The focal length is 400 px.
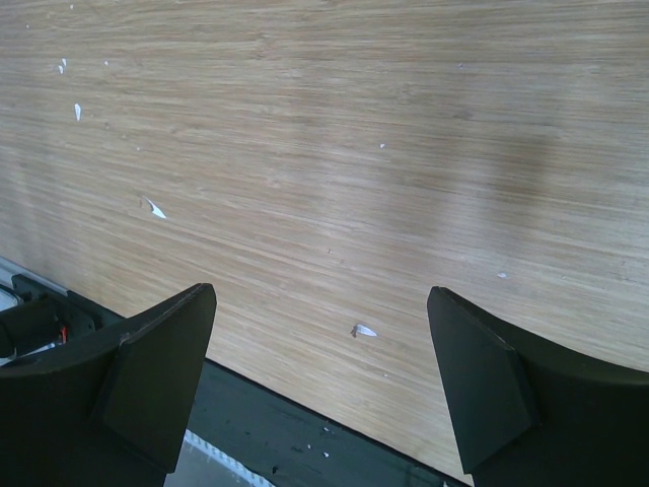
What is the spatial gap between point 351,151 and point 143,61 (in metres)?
0.200

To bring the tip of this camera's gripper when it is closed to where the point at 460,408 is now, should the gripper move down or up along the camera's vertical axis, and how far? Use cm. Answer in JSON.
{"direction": "down", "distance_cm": 2.9}

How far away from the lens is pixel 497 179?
211mm

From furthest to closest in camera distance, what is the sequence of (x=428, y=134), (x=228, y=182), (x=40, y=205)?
(x=40, y=205), (x=228, y=182), (x=428, y=134)

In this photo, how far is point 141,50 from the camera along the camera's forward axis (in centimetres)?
31.7

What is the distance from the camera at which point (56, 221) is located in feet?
1.542

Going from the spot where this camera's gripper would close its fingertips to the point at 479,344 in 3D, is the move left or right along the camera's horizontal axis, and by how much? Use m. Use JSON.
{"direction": "right", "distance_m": 0.041}

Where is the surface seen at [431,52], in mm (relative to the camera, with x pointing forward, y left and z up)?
(209, -56, 101)

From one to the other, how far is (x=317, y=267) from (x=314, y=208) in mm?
44

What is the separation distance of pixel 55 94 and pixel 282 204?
29.0 cm

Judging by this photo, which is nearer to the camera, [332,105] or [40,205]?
[332,105]

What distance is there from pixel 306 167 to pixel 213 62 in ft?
0.346

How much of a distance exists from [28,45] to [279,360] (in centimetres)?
39.9

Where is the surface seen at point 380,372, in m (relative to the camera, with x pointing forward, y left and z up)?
(0.288, -0.040, -0.094)

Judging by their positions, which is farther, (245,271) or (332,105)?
(245,271)

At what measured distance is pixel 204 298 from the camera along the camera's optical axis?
5.33 inches

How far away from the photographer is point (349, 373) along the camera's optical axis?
0.304 meters

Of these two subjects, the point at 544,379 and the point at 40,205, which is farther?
the point at 40,205

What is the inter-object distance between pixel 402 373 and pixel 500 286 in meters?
0.097

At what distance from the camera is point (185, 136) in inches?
12.59

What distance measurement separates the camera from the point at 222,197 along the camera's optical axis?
0.318m

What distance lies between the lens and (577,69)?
0.589 feet

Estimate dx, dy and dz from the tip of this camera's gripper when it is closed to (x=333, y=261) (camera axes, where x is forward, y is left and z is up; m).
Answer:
(0.132, -0.008, 0.005)

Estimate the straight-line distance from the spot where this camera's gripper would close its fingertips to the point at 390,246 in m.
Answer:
0.115

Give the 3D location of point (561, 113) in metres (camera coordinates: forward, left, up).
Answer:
(0.188, -0.112, 0.062)

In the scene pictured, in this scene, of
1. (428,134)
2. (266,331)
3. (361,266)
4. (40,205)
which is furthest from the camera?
(40,205)

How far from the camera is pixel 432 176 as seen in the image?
228 millimetres
